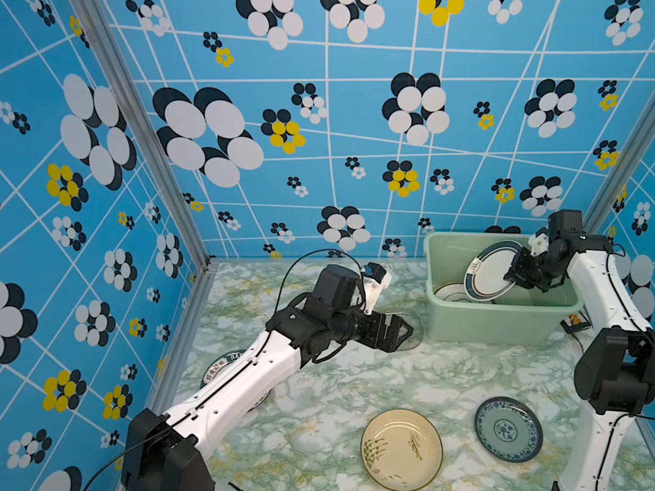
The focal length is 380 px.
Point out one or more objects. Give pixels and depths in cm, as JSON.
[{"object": "beige bamboo pattern plate", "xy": [402, 449], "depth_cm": 85.5}, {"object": "blue patterned plate", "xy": [507, 428], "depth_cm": 88.5}]
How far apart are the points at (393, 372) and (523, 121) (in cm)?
69.3
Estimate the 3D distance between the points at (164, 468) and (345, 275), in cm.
34.7
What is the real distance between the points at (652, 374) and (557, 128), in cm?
65.5
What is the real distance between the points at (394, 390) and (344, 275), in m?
0.45
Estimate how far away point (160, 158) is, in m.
0.97
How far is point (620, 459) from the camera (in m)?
0.84
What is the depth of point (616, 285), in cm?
61.3
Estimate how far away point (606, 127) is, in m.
0.93
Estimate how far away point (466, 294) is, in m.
1.01
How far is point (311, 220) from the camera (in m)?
1.16
